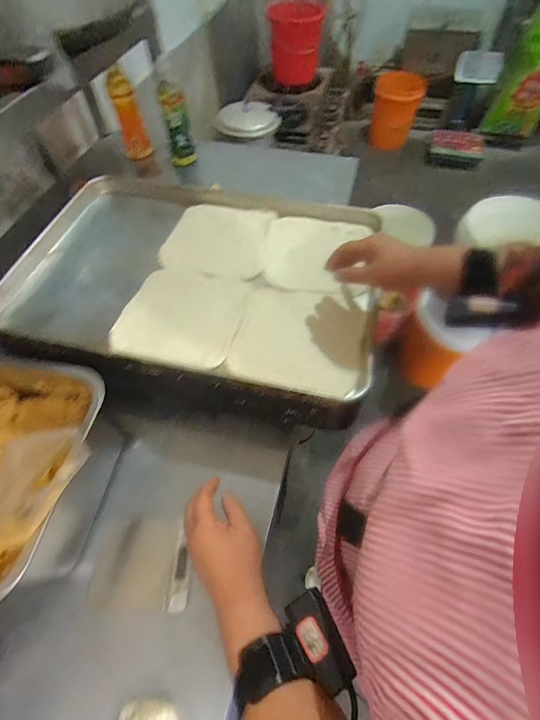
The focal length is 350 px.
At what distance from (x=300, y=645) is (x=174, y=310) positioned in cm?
44.9

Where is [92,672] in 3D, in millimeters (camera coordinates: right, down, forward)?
(-310, 546, 602)

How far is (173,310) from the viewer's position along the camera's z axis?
21.66 inches

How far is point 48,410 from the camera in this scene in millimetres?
508

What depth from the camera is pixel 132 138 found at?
94.6 cm

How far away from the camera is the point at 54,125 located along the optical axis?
0.877 meters

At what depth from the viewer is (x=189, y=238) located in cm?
62.2

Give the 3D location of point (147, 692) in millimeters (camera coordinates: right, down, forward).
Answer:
(-225, 608, 631)

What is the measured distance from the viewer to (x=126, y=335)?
503 mm

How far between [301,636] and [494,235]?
3.735 feet

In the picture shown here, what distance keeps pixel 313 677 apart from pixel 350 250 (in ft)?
1.485

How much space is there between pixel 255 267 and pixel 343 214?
21.2 cm

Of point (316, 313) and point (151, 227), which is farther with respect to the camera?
point (151, 227)

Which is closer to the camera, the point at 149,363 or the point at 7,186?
the point at 149,363

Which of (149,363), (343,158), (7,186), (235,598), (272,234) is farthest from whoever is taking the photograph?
(343,158)

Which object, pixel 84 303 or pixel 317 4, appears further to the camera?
pixel 317 4

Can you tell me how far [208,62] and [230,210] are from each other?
155.4 centimetres

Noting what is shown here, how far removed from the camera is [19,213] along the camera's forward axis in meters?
0.903

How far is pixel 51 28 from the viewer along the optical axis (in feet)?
1.820

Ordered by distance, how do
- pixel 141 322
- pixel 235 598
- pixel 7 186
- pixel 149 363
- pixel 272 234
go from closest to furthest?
pixel 235 598 < pixel 149 363 < pixel 141 322 < pixel 272 234 < pixel 7 186

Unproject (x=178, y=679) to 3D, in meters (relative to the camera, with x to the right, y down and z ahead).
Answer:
(-0.179, 0.619, 0.667)

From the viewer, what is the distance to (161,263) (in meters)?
0.605

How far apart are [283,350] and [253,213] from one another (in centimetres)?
31.4
